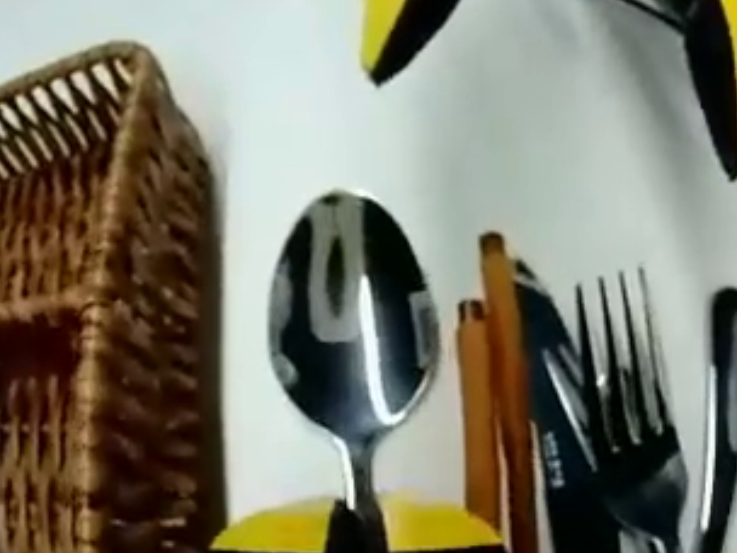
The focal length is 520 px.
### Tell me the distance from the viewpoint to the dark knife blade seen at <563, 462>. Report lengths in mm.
119 millimetres

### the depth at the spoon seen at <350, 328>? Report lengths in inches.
5.1 inches

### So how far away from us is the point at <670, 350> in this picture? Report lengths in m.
0.130 metres

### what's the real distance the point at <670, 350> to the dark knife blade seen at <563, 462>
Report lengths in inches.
1.8 inches

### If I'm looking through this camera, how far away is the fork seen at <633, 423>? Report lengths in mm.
121 millimetres

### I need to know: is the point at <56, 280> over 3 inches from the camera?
yes

